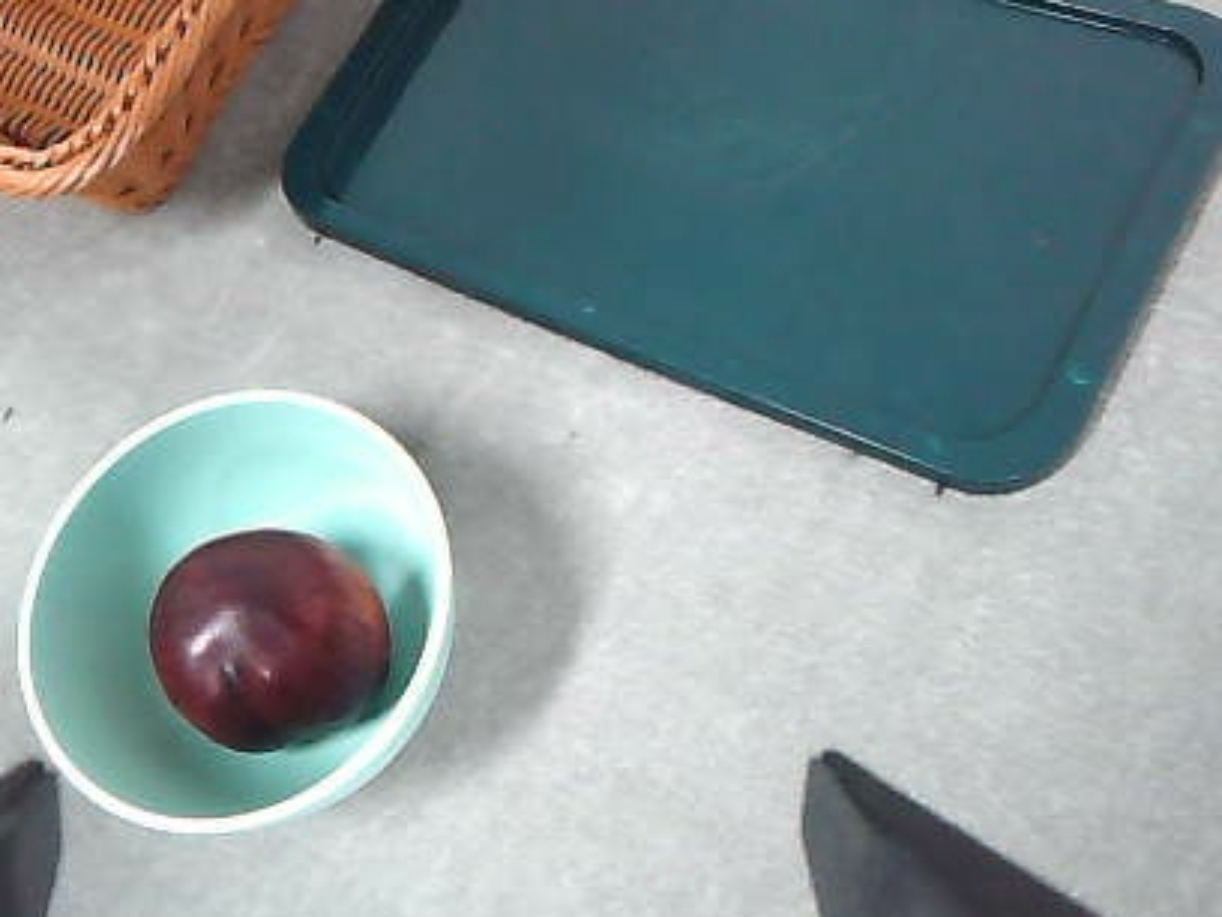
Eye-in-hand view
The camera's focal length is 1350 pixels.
need width of the plum
=> Approximately 62 mm
Estimate the camera's range to the plum.
=> Approximately 340 mm
What is the Euclidean distance between the bowl at (x=94, y=555) and the dark green flat tray at (x=768, y=151)?
=> Approximately 237 mm
